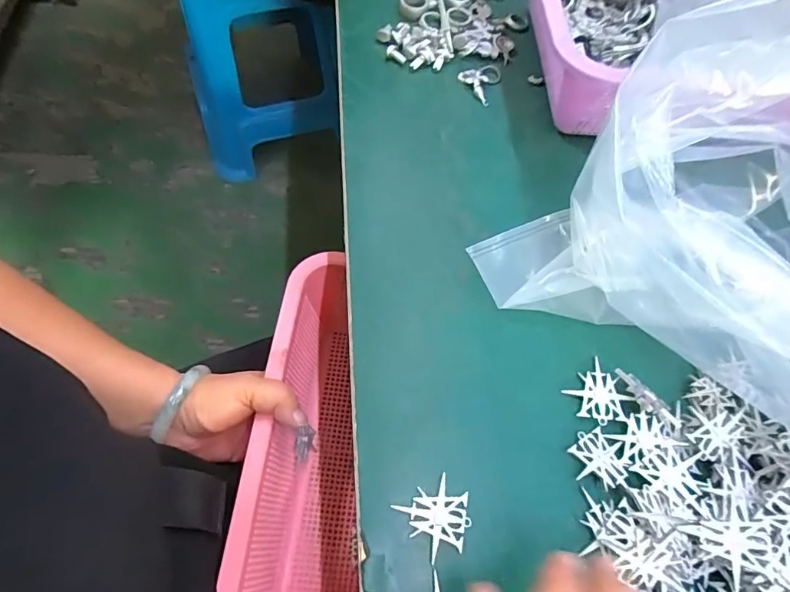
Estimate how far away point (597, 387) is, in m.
0.277
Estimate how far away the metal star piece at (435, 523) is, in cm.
24.3
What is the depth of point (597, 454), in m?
0.260
